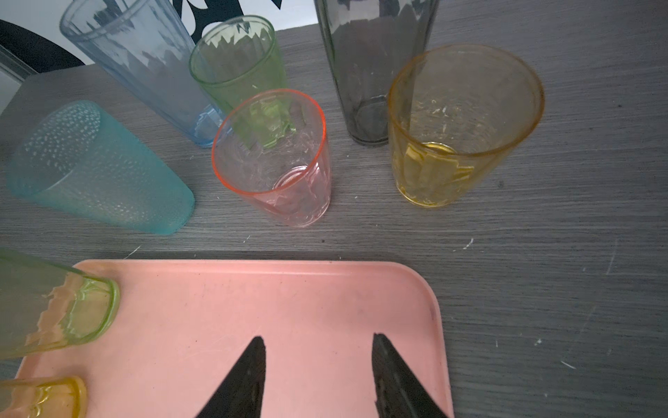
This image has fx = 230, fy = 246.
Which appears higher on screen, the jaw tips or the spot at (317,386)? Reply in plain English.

In the picture, the jaw tips appear higher than the spot at (317,386).

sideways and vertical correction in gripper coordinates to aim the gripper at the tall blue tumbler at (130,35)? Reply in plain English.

To center the tall blue tumbler at (130,35) on the tool axis, the gripper moves 14.2 centimeters left and 12.0 centimeters up.

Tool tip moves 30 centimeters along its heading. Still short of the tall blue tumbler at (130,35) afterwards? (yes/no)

no

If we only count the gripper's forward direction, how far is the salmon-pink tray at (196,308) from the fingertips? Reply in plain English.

Looking down the gripper's axis, the fingertips are behind the salmon-pink tray at (196,308) by 9.7 centimeters.

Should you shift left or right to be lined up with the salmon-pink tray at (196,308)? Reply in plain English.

To reach the salmon-pink tray at (196,308), the hand has to go left.

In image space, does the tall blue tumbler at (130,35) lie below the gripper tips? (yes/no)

No.

